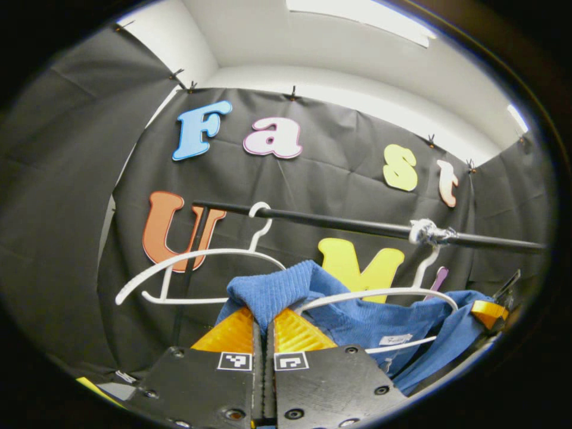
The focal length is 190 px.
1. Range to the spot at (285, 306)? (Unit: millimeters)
Maybe 120 millimeters.
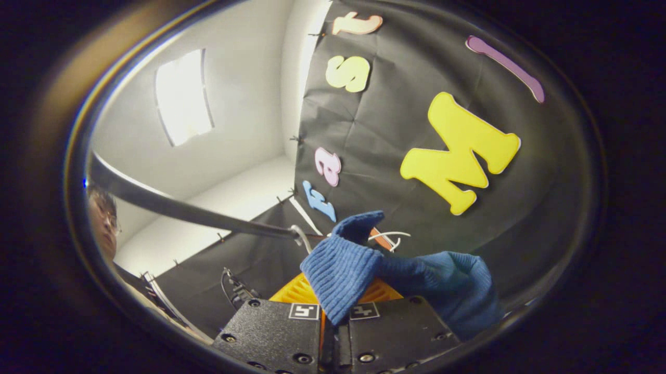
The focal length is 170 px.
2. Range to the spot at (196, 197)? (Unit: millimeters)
Maybe 1560 millimeters.
